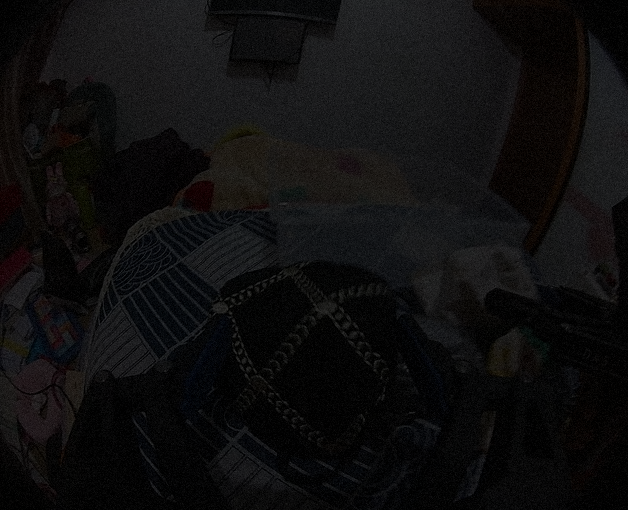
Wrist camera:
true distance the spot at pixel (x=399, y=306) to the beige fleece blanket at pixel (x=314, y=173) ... 18.1 centimetres
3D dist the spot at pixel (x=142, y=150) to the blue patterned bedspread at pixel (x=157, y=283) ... 55.3 centimetres
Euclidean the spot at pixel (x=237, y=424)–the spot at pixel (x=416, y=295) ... 16.9 centimetres
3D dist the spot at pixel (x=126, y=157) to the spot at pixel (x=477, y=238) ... 82.6 centimetres
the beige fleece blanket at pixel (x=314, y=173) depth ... 27.7 centimetres
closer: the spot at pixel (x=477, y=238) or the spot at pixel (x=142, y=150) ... the spot at pixel (x=477, y=238)
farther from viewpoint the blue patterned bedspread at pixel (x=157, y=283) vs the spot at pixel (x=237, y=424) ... the blue patterned bedspread at pixel (x=157, y=283)
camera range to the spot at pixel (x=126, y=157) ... 51.4 centimetres
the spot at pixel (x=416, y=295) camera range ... 19.4 centimetres
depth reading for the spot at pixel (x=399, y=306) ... 18.5 centimetres
